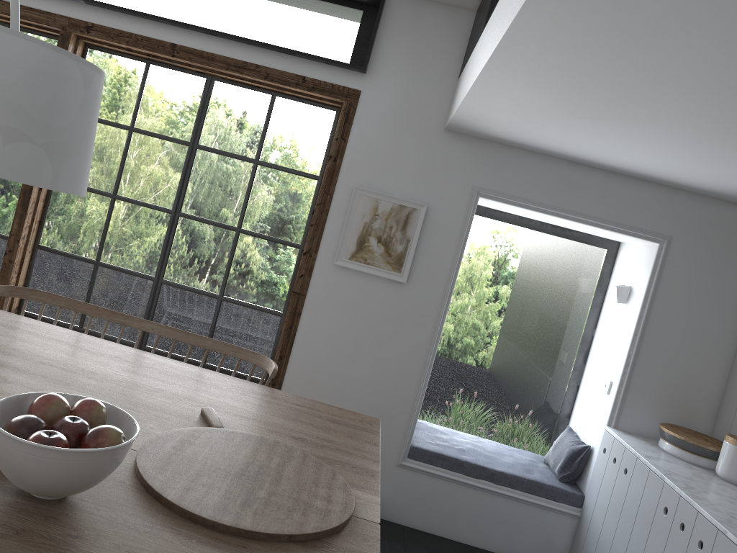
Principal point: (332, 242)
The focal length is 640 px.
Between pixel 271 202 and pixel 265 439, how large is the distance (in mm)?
2108

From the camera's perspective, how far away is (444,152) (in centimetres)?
368

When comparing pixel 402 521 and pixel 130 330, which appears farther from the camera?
pixel 130 330

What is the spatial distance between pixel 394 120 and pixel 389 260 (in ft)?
2.66

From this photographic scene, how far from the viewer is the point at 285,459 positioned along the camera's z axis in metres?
1.88

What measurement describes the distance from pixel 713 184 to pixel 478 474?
2.02 meters

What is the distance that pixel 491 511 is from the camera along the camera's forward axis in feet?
12.1

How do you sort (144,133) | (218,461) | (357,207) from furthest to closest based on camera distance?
1. (144,133)
2. (357,207)
3. (218,461)

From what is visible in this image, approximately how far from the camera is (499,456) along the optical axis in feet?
12.9

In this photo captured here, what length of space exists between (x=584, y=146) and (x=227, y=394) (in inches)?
81.9

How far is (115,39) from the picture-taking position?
3809 millimetres

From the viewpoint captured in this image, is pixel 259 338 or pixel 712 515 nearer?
pixel 712 515

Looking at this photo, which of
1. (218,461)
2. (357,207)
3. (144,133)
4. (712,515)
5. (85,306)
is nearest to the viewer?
(218,461)

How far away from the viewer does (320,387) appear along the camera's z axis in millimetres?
3754

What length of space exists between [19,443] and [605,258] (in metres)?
3.82

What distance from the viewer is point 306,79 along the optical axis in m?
3.73

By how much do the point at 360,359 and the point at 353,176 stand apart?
42.4 inches

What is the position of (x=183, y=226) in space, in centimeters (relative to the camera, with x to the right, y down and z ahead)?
(-92, -10, 395)

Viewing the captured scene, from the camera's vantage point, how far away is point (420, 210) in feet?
12.0

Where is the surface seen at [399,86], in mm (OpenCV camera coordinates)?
(387, -906, 3689)

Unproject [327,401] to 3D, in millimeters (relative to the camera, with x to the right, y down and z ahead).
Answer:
(-25, 938, 3753)

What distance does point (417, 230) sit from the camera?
3.67 meters

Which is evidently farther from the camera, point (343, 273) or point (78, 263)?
point (78, 263)
